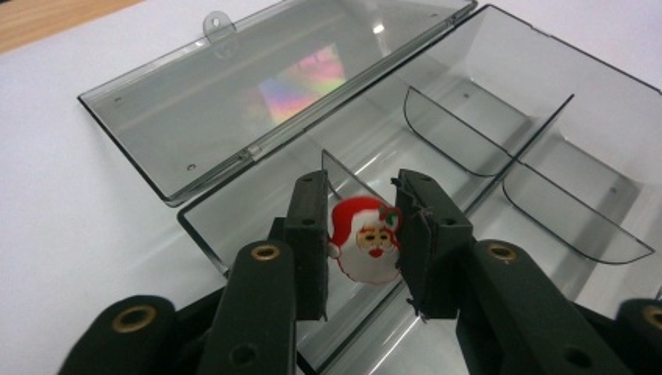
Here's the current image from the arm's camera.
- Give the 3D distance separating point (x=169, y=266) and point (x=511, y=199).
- About 15.7 centimetres apart.
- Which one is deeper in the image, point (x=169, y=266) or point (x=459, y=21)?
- Point (x=459, y=21) is deeper.
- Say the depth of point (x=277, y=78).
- 20.1 centimetres from the camera.
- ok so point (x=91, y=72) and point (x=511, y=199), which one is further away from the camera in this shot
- It would be point (x=91, y=72).
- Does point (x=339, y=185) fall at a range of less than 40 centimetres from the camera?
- Yes.
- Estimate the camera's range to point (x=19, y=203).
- It's 15.2 centimetres away.
